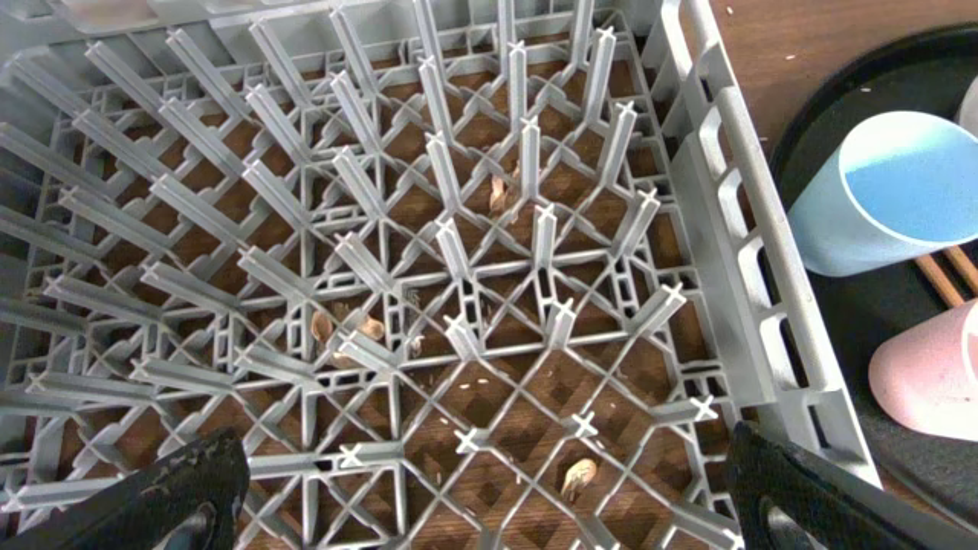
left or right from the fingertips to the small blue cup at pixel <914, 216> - Right
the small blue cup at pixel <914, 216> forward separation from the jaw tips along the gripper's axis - 19.9 centimeters
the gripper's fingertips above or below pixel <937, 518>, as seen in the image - Above
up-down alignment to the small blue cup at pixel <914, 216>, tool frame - 2.1 centimeters down
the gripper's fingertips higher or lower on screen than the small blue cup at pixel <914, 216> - Lower
